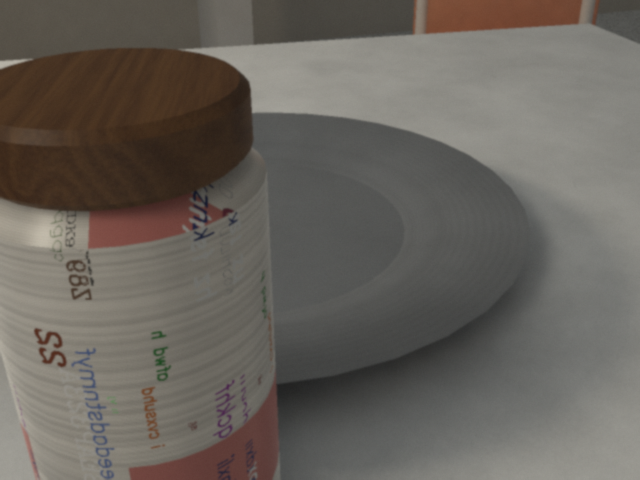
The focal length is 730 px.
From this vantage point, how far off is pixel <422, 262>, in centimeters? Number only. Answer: 29.8
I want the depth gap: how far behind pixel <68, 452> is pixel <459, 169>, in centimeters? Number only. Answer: 21.6
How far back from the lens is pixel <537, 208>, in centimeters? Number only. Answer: 35.9
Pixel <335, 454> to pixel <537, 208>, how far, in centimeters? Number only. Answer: 19.1
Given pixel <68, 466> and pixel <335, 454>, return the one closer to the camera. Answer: pixel <68, 466>
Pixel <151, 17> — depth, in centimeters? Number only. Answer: 356.0
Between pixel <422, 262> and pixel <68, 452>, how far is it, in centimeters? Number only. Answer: 17.7
